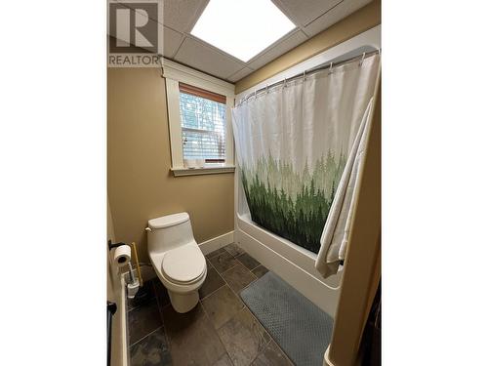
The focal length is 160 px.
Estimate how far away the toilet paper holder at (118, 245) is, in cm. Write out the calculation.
Edges: (108, 249), (126, 243)
Actual size ≈ 12.3 cm
Size in the image = √((126 − 108)² + (249 − 243)²) = 19 px
Distance from the camera = focal length × actual size ÷ size in the image = 160 × 12.3 ÷ 19 = 103.6 cm
